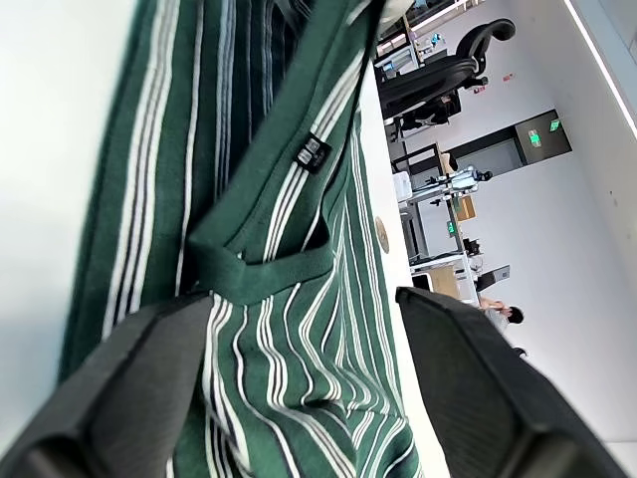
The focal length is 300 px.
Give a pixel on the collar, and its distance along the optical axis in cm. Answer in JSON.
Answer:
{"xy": [261, 269], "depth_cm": 13.2}

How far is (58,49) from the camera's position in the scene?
0.352 ft

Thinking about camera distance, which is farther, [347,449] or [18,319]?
[347,449]

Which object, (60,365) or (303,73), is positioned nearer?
(60,365)

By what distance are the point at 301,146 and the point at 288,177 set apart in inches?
0.60

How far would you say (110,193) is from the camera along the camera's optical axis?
109mm

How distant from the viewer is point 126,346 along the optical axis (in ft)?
0.21

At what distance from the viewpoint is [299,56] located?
13.1 cm

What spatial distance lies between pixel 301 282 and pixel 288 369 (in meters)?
0.04

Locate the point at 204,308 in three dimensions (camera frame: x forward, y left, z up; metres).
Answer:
(0.094, 0.034, -0.014)

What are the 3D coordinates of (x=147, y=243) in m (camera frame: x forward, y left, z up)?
(0.110, 0.061, 0.007)

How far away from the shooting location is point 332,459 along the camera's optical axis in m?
0.13

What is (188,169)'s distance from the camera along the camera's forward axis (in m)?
0.13

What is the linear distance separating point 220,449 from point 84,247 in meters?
0.08

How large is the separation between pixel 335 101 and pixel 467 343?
12.4 cm

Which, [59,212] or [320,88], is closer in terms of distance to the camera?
[59,212]

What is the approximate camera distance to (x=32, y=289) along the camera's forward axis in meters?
0.09

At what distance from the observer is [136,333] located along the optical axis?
67mm
